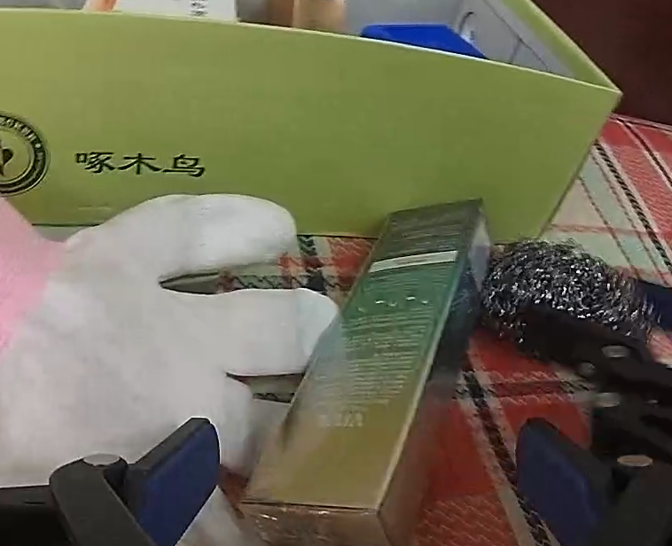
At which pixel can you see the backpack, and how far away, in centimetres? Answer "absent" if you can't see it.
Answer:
absent
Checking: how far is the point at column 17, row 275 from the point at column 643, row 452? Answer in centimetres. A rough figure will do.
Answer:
17
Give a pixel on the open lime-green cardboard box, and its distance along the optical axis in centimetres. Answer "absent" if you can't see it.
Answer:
column 235, row 113, 21 cm
